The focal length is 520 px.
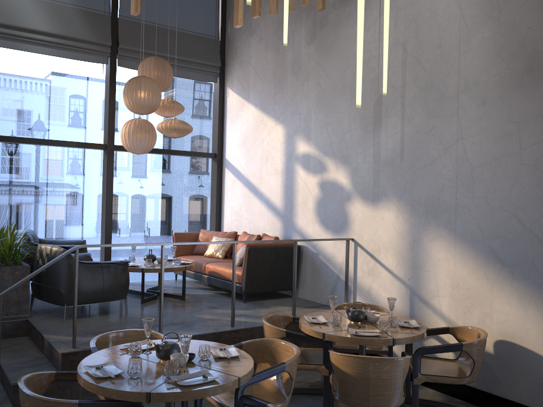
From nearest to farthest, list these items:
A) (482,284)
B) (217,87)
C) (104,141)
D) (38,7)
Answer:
1. (482,284)
2. (38,7)
3. (104,141)
4. (217,87)

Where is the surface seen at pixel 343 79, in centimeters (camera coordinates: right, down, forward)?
(87, -150, 632)

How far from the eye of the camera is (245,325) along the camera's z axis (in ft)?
17.4

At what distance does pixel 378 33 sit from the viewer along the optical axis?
5.85 meters

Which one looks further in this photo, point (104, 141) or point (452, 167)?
point (104, 141)

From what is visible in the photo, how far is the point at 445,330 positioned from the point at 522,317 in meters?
0.65

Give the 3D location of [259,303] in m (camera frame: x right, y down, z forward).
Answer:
(-0.15, 1.23, 6.50)

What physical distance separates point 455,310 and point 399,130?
75.9 inches

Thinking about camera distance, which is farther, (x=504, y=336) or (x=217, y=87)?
(x=217, y=87)

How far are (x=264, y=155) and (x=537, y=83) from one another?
405 centimetres

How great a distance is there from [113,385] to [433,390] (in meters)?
3.40

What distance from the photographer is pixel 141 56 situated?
785 centimetres

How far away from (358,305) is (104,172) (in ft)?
14.0

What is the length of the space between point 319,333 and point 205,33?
5.89m

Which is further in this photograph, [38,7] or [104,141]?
[104,141]

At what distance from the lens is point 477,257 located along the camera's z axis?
4797mm

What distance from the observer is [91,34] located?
7.41m

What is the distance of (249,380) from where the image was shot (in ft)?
11.1

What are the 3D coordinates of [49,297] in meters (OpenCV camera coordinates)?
(-2.27, 0.97, 5.38)

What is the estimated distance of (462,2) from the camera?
196 inches

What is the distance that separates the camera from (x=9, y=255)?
5375 mm

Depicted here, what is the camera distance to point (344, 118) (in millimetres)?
6288

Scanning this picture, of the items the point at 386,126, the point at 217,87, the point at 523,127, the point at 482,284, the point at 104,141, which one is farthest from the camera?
the point at 217,87
